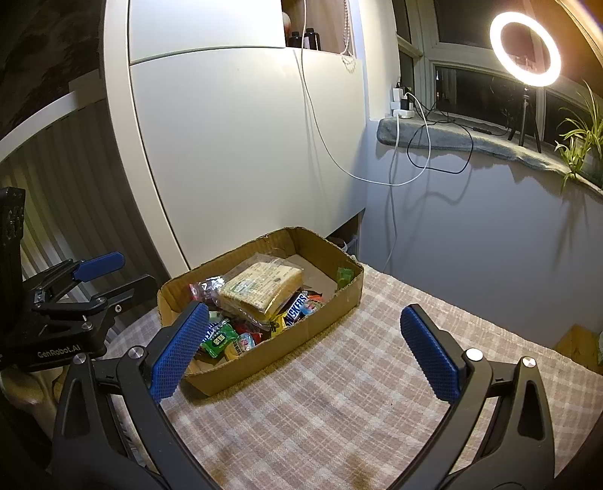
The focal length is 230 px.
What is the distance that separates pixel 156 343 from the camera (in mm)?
71

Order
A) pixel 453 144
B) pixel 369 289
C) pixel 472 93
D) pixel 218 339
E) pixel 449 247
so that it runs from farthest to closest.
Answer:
pixel 472 93, pixel 449 247, pixel 453 144, pixel 369 289, pixel 218 339

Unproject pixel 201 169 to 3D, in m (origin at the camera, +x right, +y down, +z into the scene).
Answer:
(-0.170, -0.115, 0.351)

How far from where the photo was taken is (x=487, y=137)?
17.25 inches

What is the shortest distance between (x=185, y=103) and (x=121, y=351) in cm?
41.3

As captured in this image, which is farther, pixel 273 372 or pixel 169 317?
pixel 169 317

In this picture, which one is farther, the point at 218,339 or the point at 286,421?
the point at 218,339

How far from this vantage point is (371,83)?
0.594m

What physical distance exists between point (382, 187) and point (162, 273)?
0.707 meters

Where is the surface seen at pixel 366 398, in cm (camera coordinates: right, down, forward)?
(7.1, 17.8, 20.6)

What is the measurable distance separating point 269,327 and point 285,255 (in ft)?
0.576

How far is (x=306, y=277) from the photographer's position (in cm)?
37.4

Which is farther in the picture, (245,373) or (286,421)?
(245,373)

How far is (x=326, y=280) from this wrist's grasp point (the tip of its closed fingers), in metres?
0.242

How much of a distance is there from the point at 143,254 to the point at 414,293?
1.773 ft

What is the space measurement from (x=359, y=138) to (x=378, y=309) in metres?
0.546

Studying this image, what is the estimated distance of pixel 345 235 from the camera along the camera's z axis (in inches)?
34.93

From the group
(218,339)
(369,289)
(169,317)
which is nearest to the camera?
(218,339)

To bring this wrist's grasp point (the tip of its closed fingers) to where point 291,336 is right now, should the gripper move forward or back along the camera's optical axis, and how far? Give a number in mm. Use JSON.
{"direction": "forward", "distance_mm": 115}

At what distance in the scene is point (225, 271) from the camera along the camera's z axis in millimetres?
356

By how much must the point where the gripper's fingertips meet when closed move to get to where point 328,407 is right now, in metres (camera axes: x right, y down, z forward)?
(0.027, 0.148, 0.075)

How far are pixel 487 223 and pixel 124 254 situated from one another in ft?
3.067

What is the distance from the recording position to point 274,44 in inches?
13.41

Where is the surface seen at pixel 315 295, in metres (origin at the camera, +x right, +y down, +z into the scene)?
(0.018, 0.079, 0.318)

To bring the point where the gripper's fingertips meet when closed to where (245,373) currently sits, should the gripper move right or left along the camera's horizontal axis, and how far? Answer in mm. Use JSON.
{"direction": "left", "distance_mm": 67}

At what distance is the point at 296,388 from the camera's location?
227 mm

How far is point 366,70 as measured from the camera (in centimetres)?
55.6
